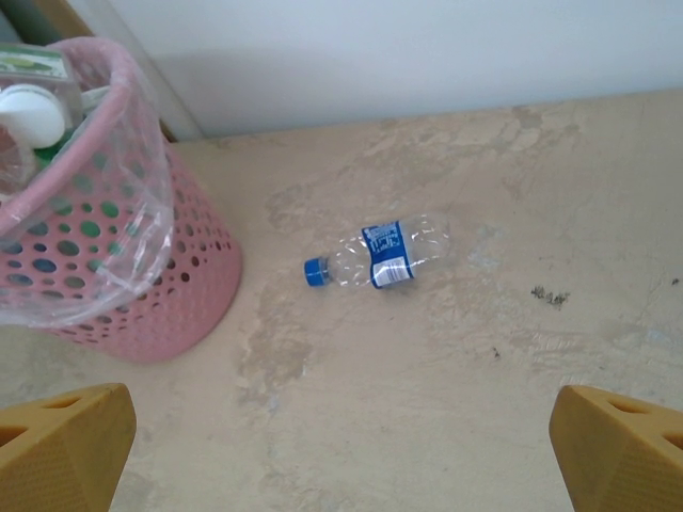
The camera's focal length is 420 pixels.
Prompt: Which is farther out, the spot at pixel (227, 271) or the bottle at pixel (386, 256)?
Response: The spot at pixel (227, 271) is more distant.

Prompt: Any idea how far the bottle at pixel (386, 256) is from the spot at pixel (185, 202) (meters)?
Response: I get 0.201 meters.

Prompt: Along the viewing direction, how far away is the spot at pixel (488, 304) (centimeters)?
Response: 39.9 centimeters.

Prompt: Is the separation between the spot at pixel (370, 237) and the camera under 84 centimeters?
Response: yes

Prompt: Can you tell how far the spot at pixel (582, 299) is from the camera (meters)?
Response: Maybe 0.375 meters.

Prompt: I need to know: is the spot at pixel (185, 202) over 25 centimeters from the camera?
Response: yes

